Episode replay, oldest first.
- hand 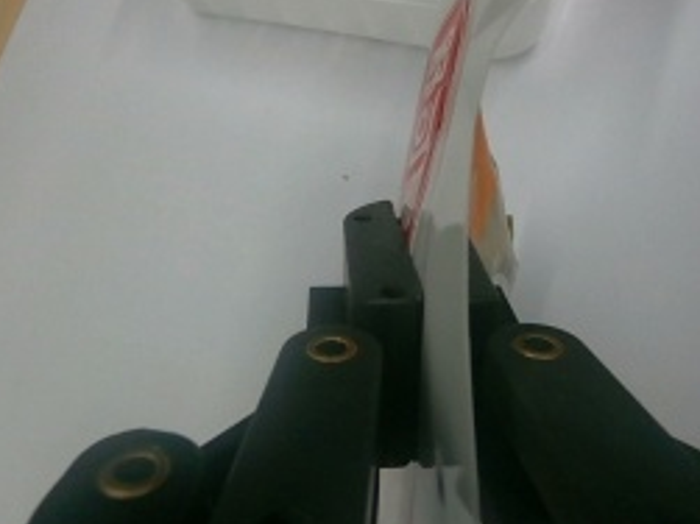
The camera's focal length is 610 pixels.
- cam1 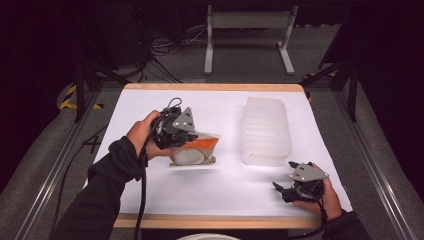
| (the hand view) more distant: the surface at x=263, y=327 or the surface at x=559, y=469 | surface at x=263, y=327 |
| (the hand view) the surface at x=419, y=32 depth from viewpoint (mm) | 313 |
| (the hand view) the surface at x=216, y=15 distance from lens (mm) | 364 |
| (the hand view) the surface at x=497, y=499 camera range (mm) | 74 |
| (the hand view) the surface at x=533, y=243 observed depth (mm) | 278 |
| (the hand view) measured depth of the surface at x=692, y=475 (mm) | 56 |
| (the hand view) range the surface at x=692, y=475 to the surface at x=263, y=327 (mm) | 260 |
